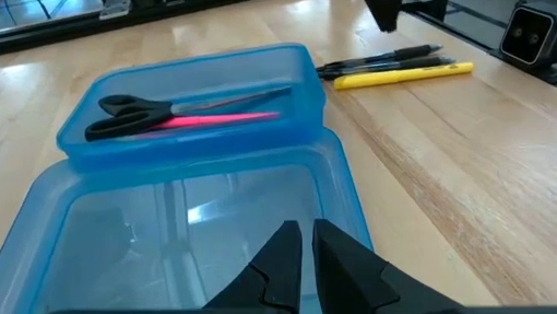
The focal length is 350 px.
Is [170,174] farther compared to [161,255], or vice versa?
[170,174]

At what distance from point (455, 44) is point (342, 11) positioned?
0.591ft

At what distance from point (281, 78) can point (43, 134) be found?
248 millimetres

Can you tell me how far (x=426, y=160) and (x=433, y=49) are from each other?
18.3 cm

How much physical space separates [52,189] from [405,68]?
33.6 centimetres

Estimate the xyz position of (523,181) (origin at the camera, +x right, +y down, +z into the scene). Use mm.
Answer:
(161, 16, 234)

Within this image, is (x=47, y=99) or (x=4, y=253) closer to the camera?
(x=4, y=253)

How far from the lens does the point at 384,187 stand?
0.242 metres

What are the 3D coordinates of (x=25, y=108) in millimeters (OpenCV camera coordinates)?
(-293, -56, 400)

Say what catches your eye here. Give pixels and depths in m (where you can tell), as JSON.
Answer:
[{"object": "pink-red pen", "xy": [215, 119]}, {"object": "black-handled scissors", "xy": [152, 109], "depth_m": 0.323}]

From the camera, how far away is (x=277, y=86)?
1.141ft

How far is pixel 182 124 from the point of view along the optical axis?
0.309m

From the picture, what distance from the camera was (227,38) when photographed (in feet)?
1.603

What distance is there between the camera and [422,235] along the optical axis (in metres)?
0.209

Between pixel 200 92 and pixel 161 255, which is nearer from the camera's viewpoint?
pixel 161 255

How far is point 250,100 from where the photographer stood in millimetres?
337

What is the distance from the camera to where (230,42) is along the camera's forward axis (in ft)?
1.576

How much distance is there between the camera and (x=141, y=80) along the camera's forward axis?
355 mm
